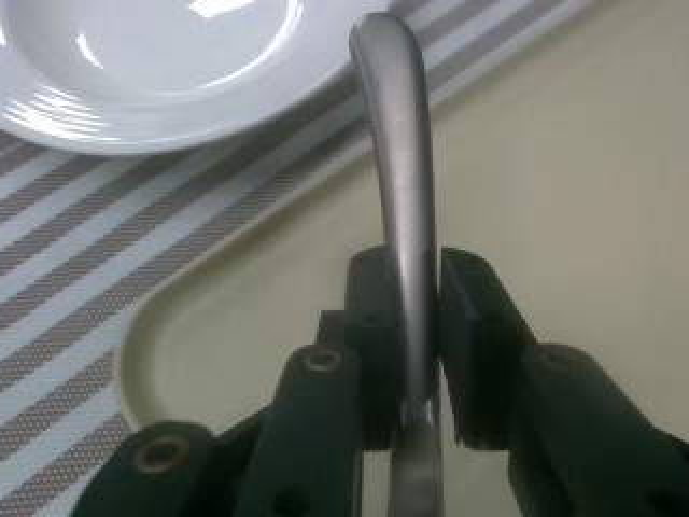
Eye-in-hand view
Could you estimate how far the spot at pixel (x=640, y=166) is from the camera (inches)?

Its depth is about 7.7 inches.

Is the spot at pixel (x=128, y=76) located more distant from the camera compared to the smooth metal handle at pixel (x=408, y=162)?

yes

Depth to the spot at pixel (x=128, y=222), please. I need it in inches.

Approximately 8.1 inches.

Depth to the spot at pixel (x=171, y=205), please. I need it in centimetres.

I'd estimate 20.6 centimetres.

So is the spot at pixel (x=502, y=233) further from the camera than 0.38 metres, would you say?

no

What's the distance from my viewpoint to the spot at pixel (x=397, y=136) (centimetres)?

Its depth is about 9.8 centimetres.

